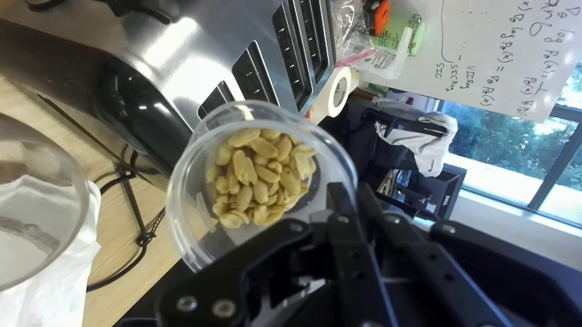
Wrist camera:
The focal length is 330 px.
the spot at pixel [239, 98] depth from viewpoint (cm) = 30
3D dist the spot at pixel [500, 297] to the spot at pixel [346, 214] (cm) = 6
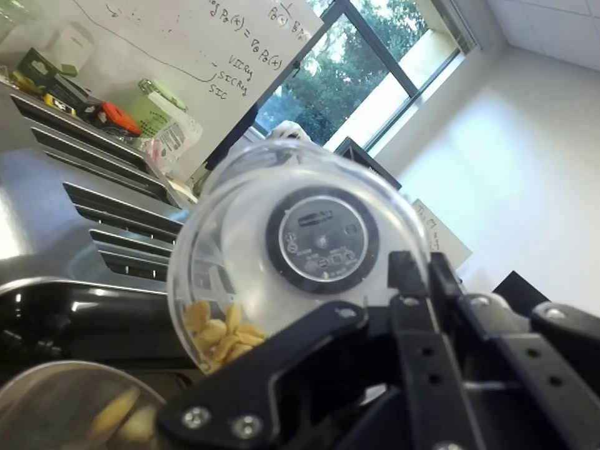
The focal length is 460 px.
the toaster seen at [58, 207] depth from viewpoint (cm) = 29
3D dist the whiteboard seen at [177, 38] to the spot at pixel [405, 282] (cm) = 113
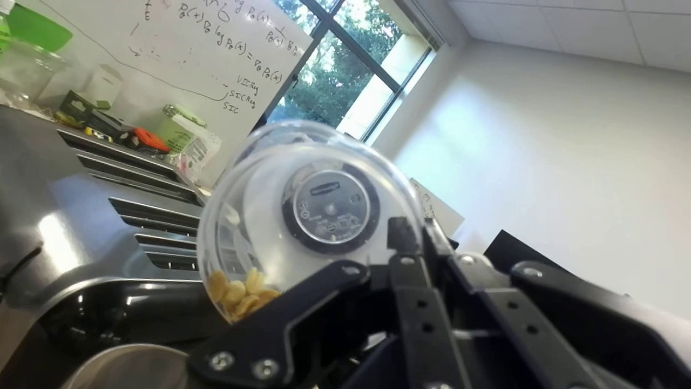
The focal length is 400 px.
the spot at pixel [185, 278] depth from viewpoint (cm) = 27
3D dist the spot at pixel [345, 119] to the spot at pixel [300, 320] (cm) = 463
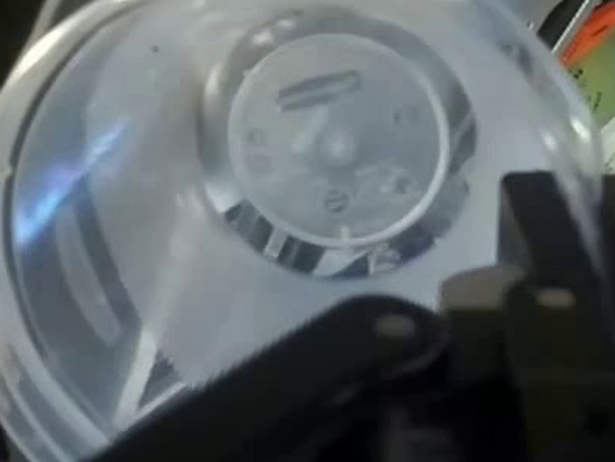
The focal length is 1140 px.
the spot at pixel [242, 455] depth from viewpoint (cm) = 10
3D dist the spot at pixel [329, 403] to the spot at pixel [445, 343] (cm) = 2
